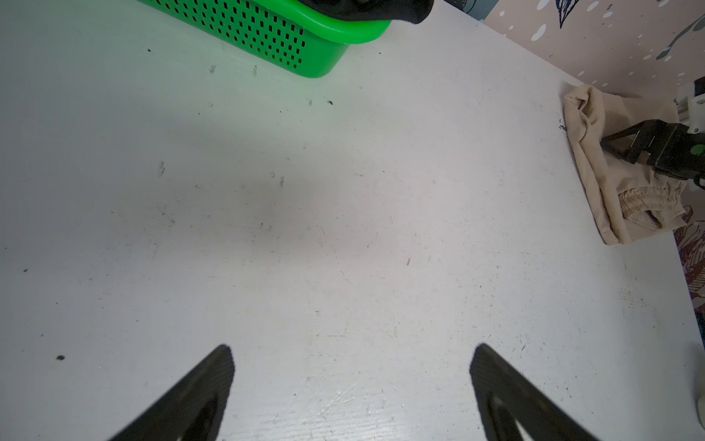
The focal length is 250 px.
Q: Depth reading at the surface at (x=60, y=15)?
A: Around 20.8 cm
Q: Estimate depth: the surface at (x=286, y=84).
A: Around 27.2 cm
Q: What's the distance from my viewpoint to the surface at (x=605, y=137)?
A: Around 46.7 cm
Q: What's the camera depth reading for the surface at (x=177, y=265)?
A: Around 19.9 cm
Q: what is distance of the surface at (x=320, y=272) to the camera
A: Around 24.0 cm
